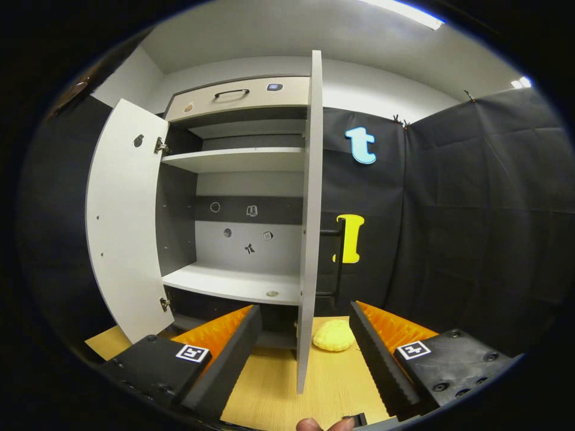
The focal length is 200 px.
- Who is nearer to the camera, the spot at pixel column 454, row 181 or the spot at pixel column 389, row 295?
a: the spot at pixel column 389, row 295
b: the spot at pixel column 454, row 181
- b
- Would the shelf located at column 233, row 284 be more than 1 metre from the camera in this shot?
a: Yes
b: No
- b
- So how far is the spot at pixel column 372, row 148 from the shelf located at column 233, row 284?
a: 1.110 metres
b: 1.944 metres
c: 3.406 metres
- a
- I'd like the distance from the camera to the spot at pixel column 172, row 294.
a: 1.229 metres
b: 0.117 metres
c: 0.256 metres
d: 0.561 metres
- d
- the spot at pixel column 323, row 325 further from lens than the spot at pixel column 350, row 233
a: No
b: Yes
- a
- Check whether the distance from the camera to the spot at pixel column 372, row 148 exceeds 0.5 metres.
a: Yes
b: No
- a
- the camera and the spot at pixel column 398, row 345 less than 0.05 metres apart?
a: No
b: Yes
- a
